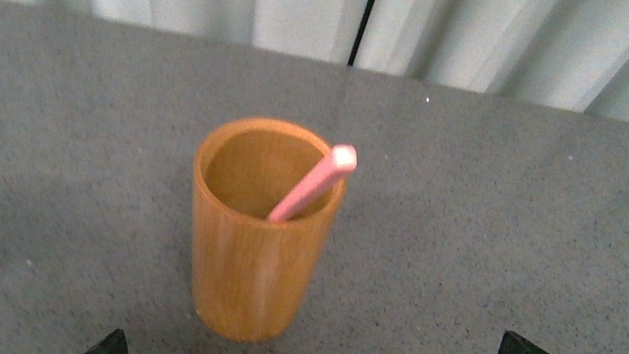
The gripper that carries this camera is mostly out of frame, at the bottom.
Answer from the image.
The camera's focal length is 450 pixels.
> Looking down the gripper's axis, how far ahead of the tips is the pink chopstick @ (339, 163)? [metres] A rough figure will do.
0.05 metres
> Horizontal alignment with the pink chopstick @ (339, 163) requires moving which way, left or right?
right
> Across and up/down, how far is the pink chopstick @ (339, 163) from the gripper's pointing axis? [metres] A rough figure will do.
right 0.01 metres, then up 0.02 metres
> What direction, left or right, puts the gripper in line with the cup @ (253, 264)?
left
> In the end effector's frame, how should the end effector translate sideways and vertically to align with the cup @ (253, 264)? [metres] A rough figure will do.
left 0.02 metres, then down 0.05 metres
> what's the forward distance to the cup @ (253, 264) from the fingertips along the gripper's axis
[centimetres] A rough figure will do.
11 centimetres
